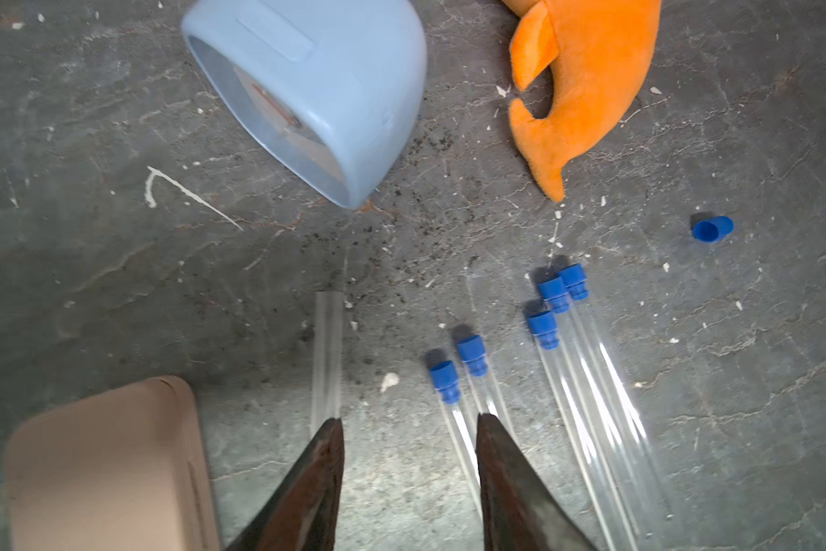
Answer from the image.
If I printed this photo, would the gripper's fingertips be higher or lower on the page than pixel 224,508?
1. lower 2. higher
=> 2
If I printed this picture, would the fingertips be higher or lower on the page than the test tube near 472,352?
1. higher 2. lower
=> 2
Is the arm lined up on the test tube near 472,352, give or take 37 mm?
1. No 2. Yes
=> 1
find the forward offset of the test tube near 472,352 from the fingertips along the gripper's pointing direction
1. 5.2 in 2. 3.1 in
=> 2
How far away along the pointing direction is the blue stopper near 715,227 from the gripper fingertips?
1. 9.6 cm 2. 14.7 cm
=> 2
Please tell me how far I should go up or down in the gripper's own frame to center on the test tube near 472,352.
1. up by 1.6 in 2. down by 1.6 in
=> 2
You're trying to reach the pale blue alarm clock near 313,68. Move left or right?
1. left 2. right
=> 1
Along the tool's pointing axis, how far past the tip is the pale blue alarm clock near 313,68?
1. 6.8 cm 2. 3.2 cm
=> 1
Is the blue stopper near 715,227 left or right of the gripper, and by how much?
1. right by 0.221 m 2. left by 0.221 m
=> 1
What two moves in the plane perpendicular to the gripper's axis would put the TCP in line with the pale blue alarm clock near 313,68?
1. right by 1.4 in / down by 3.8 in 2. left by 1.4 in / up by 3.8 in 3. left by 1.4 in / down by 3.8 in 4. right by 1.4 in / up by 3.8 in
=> 2
